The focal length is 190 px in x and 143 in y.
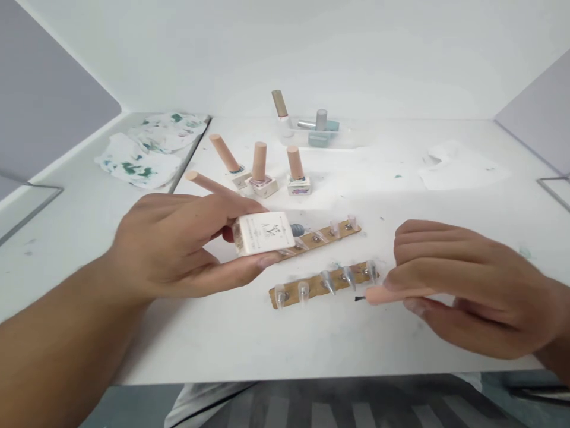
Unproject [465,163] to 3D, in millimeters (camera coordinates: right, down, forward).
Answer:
(297, -111, 268)

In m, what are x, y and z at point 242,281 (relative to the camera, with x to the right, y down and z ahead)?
(-0.022, 0.048, 0.107)

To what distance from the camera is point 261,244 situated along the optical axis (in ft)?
0.346

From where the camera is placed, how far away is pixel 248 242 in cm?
10.5

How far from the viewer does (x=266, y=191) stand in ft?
0.842

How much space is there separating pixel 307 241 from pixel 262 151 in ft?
0.454

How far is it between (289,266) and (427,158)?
1.041 ft

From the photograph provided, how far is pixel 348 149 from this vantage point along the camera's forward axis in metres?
0.314

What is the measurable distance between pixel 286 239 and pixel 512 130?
514mm

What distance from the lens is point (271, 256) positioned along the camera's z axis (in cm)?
10.9

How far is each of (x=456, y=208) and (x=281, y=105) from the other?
33.0 centimetres

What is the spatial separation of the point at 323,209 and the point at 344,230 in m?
0.050

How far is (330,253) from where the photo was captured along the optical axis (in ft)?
0.701

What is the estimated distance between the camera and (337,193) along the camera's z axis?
0.859 feet

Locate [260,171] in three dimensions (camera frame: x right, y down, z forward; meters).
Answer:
(-0.028, -0.066, 0.227)

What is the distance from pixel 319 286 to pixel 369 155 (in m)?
0.278

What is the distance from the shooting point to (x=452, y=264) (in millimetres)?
82

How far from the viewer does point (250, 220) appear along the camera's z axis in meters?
0.110
